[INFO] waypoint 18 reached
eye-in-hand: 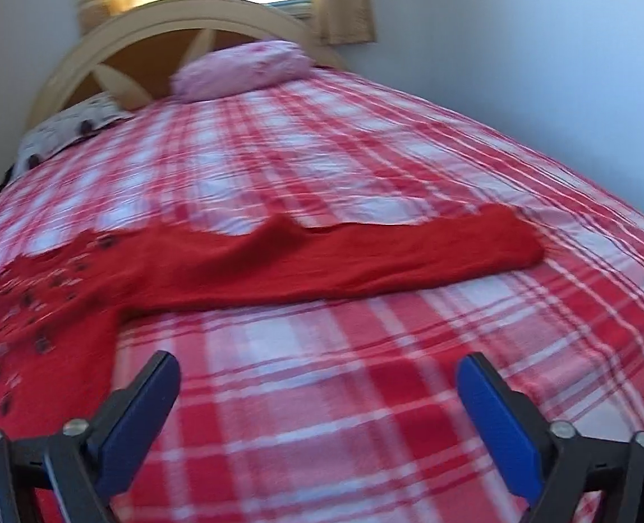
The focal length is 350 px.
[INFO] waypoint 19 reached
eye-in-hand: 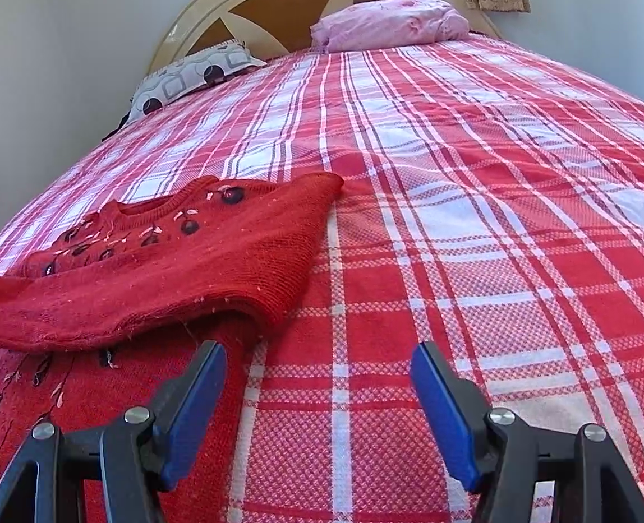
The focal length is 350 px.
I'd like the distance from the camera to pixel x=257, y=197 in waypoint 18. 16.6 inches
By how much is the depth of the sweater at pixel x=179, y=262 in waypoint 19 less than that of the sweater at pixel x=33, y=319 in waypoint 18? 1.9 inches
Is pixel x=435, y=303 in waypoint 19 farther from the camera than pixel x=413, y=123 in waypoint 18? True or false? false
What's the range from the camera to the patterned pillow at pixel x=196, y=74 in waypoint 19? 44.9 inches
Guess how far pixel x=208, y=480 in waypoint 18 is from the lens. 6.3 inches
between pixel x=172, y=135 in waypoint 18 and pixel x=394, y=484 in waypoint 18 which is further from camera pixel x=172, y=135 in waypoint 18
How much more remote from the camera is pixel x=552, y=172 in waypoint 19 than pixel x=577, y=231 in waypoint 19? 2.4 inches
